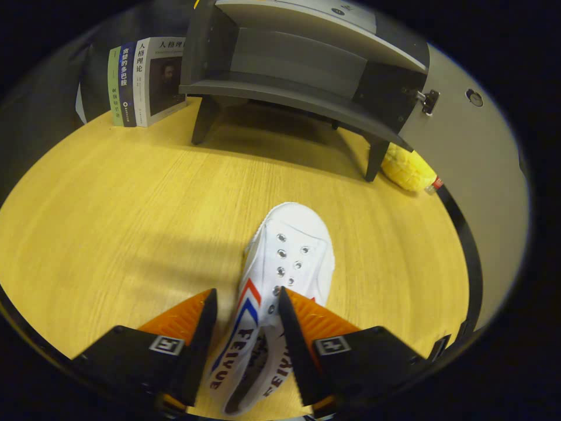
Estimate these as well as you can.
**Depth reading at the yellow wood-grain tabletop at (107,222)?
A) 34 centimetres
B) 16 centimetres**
B) 16 centimetres

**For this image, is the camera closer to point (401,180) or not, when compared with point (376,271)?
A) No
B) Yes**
A) No

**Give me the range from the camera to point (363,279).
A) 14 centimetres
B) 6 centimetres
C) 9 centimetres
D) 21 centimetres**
D) 21 centimetres

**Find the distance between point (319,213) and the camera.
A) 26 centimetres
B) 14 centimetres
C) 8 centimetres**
A) 26 centimetres

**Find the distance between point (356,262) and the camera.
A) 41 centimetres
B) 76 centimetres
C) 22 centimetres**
C) 22 centimetres

